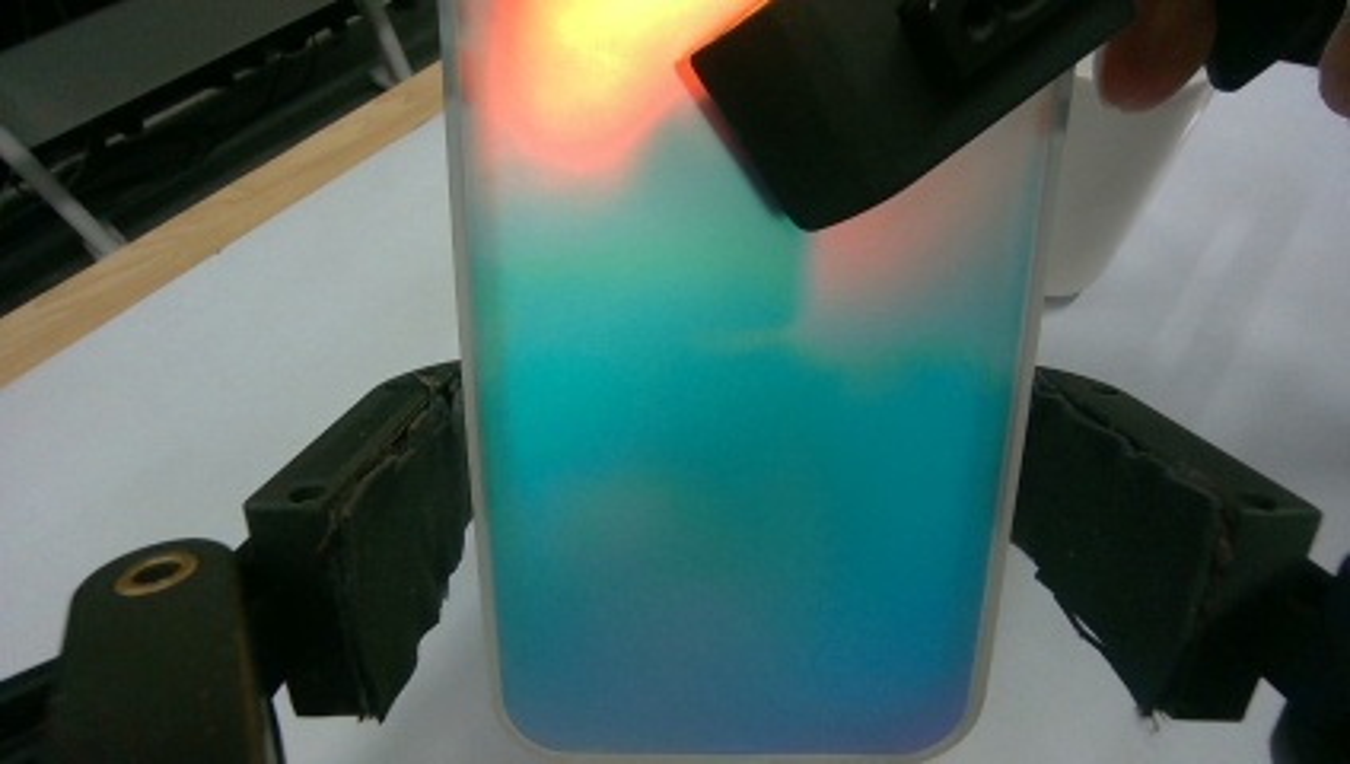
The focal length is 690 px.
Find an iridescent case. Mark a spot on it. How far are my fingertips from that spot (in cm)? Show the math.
Where the fingertips would meet: pixel (733, 428), depth ≈ 11.4 cm
Iridescent case: pixel (746, 377), depth ≈ 7.5 cm
Ahead = object depth - fingertip depth = 7.5 - 11.4 = -3.9 cm
Right of the fingertips ≈ -0.2 cm
Down from the fingertips ≈ -0.8 cm
Straight-line distance = sqrt(ahead^2 + right^2 + down^2) = sqrt((-3.9)^2 + (-0.2)^2 + (-0.8)^2) = 4.0 cm
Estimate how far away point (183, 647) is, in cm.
5.2
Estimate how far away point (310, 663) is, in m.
0.07
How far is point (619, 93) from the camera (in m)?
0.07
